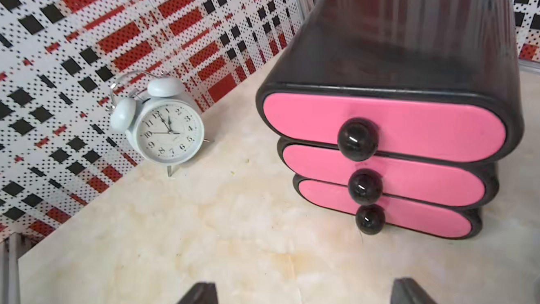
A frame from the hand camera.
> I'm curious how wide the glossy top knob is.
1.2 inches
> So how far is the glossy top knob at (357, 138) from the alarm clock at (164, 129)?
13.6 inches
